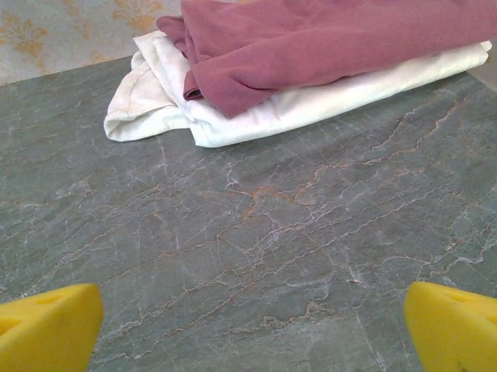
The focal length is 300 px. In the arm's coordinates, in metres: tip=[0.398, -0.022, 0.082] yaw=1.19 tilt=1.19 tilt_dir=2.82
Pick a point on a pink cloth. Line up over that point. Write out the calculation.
Pink cloth: at (249, 50)
Spot straight below the gripper: (273, 350)
Offset right in the picture ≈ -0.004 m
Offset up in the picture ≈ 0.189 m
Picture right, in the arm's axes = (cos(yaw), sin(yaw)) = (cos(1.19), sin(1.19)) = (0.372, 0.928)
Picture up, in the arm's axes = (-sin(yaw), cos(yaw)) = (-0.928, 0.372)
Move = offset right * picture right + offset up * picture up = -0.004 * (0.372, 0.928) + 0.189 * (-0.928, 0.372) = (-0.177, 0.067) m
Target = tip + move = (0.398, -0.022) + (-0.177, 0.067) = (0.221, 0.045) m
Length of the move = sqrt((-0.177)^2 + 0.067^2) = 0.189 m
Lined up to begin with (within 0.02 m)? 0.189 >= 0.02, so no
